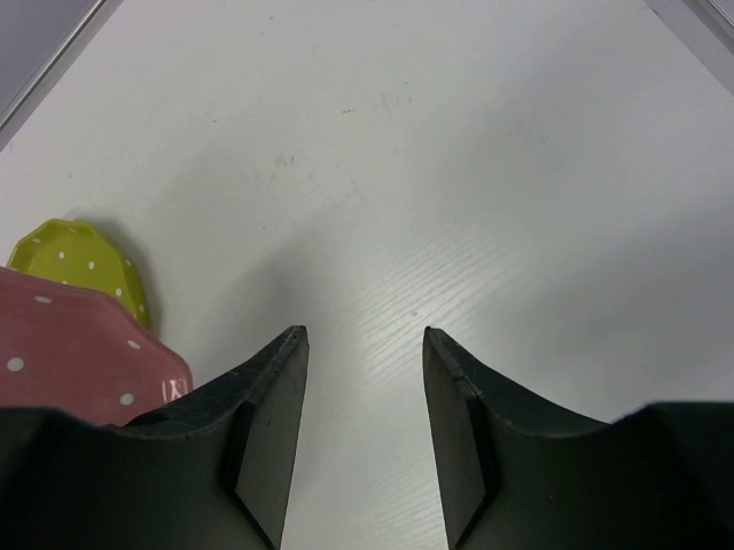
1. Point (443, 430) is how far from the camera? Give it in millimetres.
About 111 millimetres.
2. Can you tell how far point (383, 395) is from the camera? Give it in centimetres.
About 31.3 centimetres.
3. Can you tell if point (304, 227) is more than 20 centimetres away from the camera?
Yes.
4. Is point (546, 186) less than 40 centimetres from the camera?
Yes.
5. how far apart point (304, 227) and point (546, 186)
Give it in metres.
About 0.169 metres.
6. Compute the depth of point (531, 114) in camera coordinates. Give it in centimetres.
About 27.8 centimetres.
